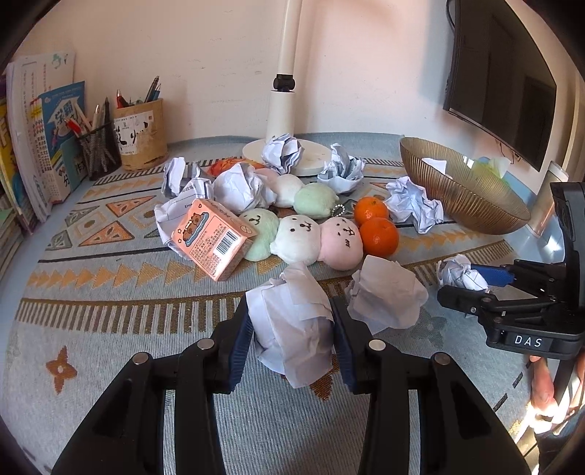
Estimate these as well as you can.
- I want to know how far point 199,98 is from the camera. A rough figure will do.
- It's 34 centimeters away.
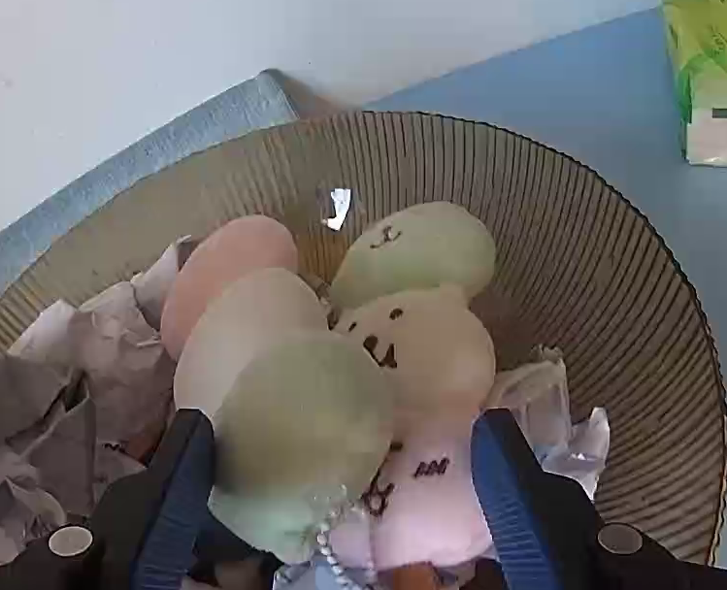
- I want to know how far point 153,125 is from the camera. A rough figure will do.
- It's 36 centimeters away.
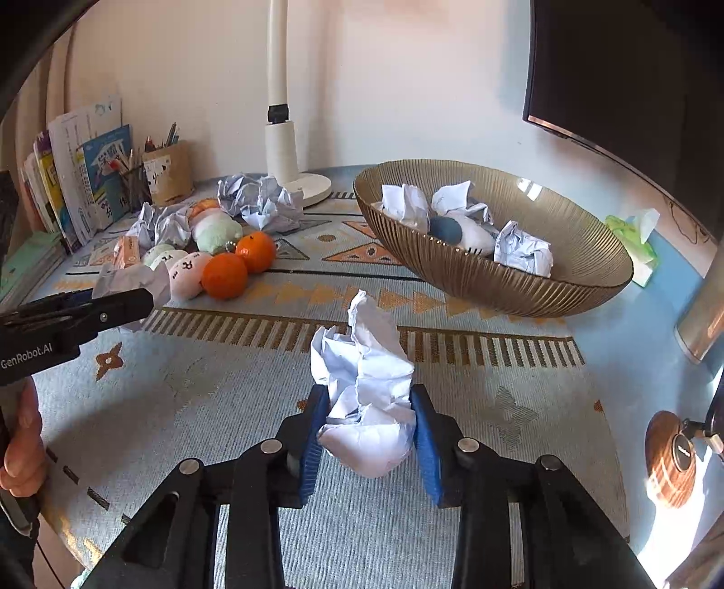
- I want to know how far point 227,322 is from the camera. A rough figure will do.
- It's 19 centimeters away.
